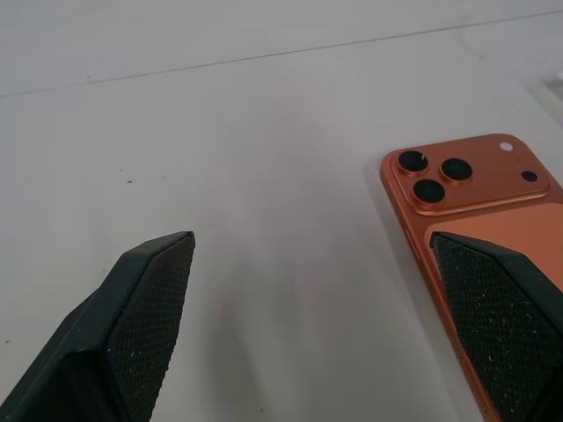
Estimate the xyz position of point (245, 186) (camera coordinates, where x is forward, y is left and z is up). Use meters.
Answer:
(0.173, 0.018, 0.013)

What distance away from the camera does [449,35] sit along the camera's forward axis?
0.245 metres

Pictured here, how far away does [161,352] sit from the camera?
77mm

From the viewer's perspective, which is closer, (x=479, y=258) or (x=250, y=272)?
(x=479, y=258)

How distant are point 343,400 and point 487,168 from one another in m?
0.122

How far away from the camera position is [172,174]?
0.582ft

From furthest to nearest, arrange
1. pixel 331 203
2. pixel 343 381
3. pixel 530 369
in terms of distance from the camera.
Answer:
1. pixel 331 203
2. pixel 343 381
3. pixel 530 369

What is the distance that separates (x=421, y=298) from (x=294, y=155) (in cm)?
9.4

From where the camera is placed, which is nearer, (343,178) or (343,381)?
(343,381)

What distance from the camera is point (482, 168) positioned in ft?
0.531

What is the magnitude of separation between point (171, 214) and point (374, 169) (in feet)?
0.340

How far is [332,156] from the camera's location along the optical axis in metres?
0.183

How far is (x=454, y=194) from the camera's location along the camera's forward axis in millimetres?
154

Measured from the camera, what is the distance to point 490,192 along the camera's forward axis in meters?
0.155

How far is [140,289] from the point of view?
6.6cm

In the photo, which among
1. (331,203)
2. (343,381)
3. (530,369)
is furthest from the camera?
(331,203)

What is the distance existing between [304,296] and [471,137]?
4.61 inches

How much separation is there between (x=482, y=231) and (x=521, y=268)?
0.082 m

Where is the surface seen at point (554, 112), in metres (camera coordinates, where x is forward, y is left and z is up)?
(0.198, -0.158, 0.058)

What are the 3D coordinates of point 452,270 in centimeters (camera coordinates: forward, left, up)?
(9.2, -4.6, -1.6)

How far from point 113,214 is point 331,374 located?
0.121 metres

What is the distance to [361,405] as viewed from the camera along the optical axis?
11.6cm

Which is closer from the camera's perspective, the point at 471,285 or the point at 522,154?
the point at 471,285
